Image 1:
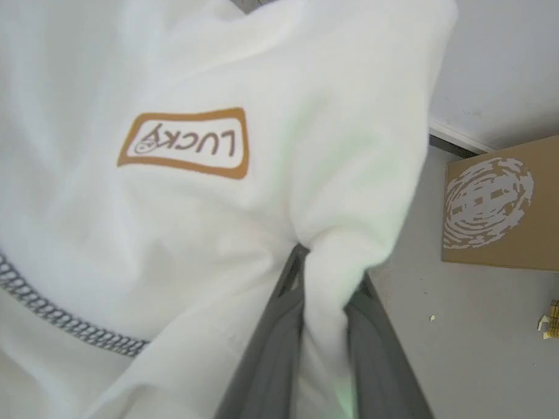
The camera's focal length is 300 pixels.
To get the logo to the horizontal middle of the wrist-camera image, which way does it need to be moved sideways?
left

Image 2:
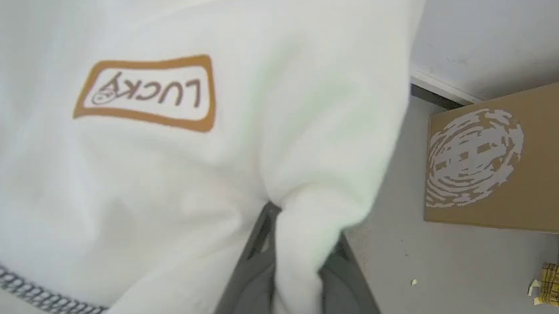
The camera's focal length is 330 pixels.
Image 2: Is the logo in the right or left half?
right

